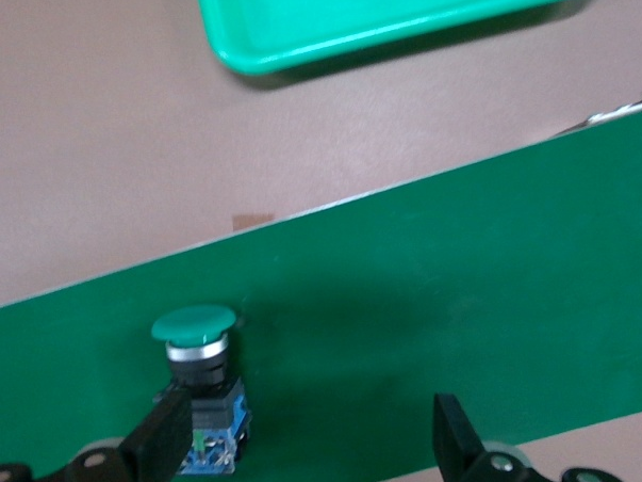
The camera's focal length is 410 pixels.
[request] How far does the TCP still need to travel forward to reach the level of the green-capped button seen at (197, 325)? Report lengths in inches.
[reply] 1.3
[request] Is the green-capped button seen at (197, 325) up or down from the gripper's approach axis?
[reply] up
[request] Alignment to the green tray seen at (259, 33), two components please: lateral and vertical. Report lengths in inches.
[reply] 1.7 left and 7.5 up
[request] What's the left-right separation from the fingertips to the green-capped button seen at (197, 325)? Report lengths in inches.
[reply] 2.3 left
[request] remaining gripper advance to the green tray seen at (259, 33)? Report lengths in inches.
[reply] 5.1
